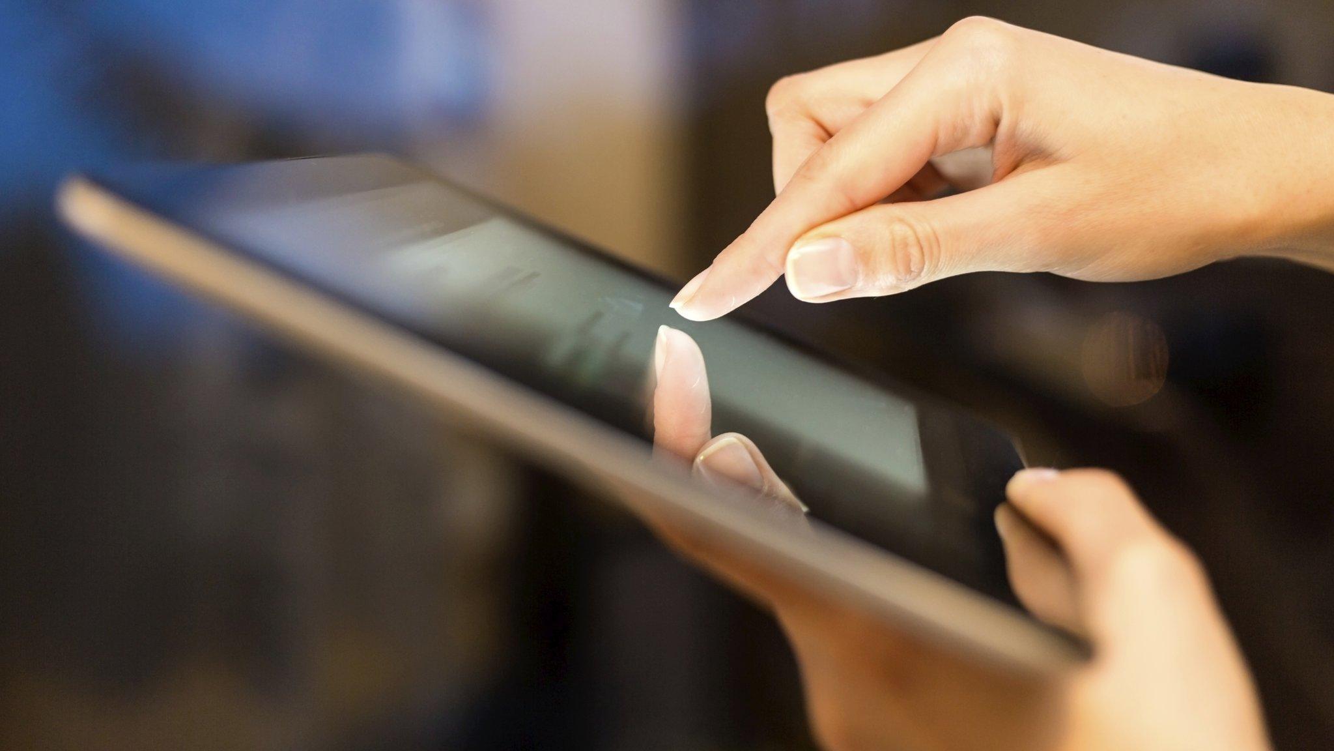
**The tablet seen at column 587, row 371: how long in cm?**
22.5 cm

